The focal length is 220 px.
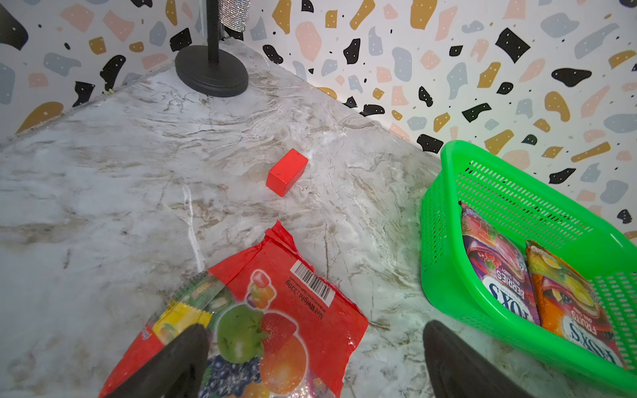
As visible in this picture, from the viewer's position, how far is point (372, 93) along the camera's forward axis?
46.4 cm

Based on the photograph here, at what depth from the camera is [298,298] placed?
0.613 feet

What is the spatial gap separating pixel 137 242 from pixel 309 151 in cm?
24.6

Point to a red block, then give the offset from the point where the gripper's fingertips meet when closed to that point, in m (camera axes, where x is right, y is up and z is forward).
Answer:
(286,172), offset (-0.036, 0.091, 0.188)

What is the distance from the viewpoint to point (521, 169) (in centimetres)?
47.7

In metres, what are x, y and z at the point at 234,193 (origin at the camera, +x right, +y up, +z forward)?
(-0.098, 0.015, 0.273)

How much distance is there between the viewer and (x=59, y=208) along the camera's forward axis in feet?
0.665

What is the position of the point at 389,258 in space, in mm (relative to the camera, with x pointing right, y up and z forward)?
(101, -65, 303)

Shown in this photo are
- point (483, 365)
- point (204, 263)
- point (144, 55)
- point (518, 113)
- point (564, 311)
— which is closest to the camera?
point (483, 365)

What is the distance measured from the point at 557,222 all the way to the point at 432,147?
0.798 ft

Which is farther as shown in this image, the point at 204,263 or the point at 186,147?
the point at 186,147

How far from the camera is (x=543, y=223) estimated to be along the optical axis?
1.252 ft

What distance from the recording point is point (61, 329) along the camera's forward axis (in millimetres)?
165

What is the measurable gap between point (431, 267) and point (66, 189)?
1.291 feet

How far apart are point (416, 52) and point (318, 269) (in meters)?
0.395

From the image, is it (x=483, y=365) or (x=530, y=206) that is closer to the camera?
(x=483, y=365)

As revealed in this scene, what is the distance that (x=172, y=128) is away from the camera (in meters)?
0.290

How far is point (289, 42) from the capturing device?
443 mm
